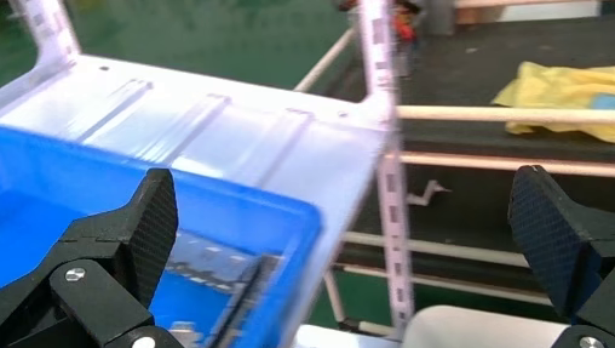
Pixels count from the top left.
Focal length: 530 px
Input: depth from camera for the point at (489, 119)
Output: 3.3 ft
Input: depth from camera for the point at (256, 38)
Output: 15.0 ft
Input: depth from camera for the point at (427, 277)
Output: 4.4 ft
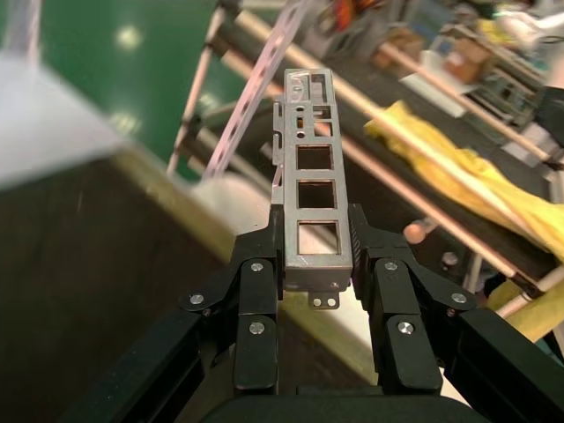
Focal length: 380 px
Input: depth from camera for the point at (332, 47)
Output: 4.0 ft
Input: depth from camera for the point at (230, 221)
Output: 1.9 ft
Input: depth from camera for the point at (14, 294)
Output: 1.1 ft
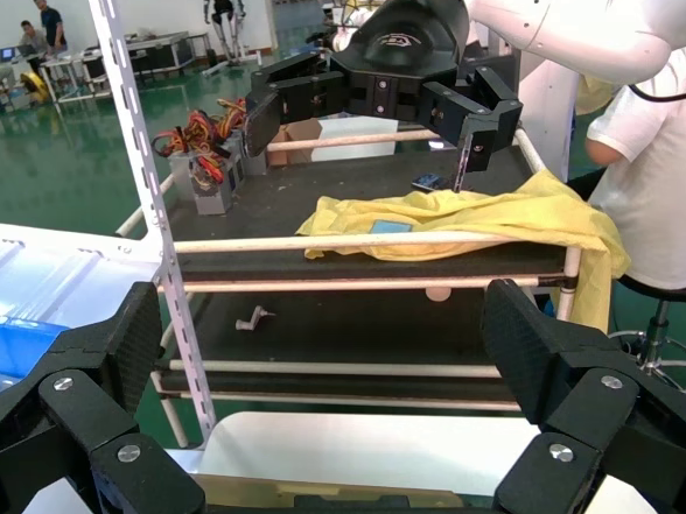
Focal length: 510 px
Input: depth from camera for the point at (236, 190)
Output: 5.1 ft
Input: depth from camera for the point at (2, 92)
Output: 19.7 ft
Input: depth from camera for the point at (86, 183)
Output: 14.2 ft
